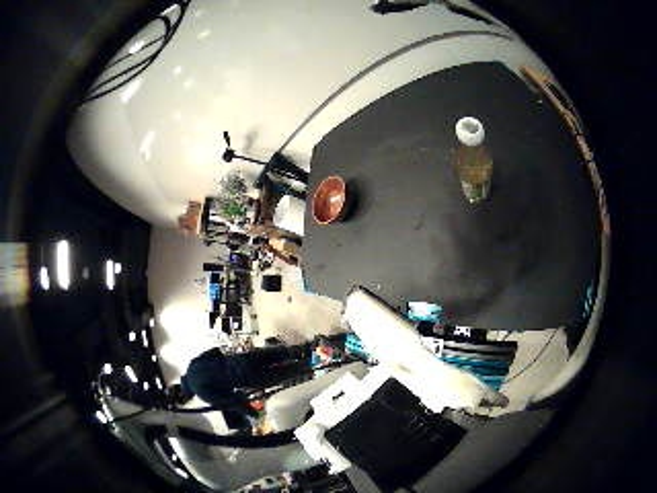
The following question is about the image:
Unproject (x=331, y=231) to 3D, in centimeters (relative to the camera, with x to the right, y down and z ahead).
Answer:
(1.9, -5.1, 68.1)

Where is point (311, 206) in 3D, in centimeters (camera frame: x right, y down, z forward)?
(-8.8, -19.8, 84.7)

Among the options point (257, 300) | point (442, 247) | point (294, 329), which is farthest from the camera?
point (257, 300)

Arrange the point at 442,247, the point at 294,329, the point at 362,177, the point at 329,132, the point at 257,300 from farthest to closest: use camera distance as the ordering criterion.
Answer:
the point at 257,300
the point at 294,329
the point at 329,132
the point at 362,177
the point at 442,247

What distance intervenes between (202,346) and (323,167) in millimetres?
6735

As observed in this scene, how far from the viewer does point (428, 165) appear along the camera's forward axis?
389 millimetres

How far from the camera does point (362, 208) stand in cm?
56.8

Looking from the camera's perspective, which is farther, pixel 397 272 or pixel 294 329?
pixel 294 329

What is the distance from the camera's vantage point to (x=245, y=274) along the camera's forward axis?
4850 millimetres

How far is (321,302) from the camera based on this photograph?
2.017 meters

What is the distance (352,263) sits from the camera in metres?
0.566

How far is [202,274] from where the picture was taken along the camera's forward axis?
448.9cm

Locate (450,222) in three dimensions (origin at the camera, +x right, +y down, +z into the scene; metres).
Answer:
(0.308, -0.050, 0.332)

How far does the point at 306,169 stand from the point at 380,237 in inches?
42.44

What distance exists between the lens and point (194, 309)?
162.39 inches

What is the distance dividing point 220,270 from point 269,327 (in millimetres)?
2798

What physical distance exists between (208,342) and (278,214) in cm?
596.7

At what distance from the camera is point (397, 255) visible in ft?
1.433

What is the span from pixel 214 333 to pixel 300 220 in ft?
19.537

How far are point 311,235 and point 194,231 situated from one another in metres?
2.129

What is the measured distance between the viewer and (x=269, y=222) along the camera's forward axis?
1.464 metres

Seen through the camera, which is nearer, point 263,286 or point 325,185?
point 325,185

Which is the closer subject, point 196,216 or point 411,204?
point 411,204
